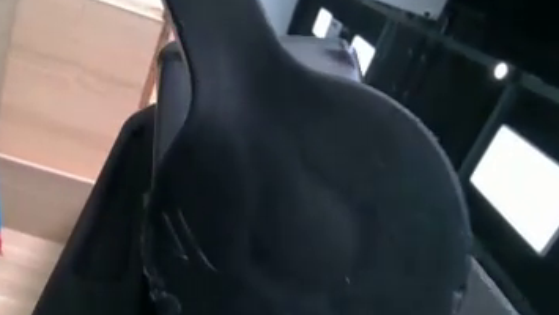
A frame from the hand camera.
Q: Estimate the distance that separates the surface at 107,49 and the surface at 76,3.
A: Approximately 8.8 cm.
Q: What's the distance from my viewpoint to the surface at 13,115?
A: Approximately 83.2 cm.
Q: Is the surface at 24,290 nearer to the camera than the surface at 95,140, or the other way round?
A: The surface at 24,290.
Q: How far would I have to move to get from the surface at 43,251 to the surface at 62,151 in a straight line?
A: Approximately 18.2 cm.
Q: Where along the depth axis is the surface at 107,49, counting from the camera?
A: Approximately 82.3 cm.
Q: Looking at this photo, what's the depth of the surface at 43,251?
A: Approximately 86.7 cm.
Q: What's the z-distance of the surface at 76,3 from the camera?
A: Approximately 79.0 cm.
